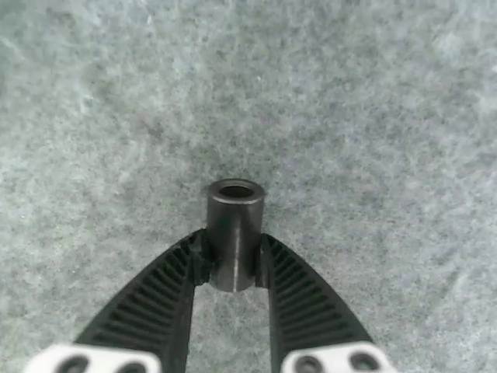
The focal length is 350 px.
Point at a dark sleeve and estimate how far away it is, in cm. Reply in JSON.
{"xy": [233, 225], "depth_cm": 11.4}
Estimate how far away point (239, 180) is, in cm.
12.9
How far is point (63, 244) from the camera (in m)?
0.144
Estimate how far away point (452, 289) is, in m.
0.143
